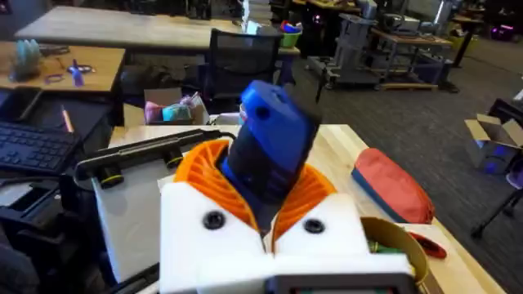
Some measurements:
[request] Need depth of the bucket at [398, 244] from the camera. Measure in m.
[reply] Estimated at 0.533 m.
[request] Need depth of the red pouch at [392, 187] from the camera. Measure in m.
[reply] Estimated at 0.703 m.
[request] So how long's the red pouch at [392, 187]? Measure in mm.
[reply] Somewhere around 233 mm.
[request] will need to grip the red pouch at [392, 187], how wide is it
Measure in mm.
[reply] That'd be about 102 mm.
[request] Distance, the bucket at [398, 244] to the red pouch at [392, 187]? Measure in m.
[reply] Around 0.197 m.
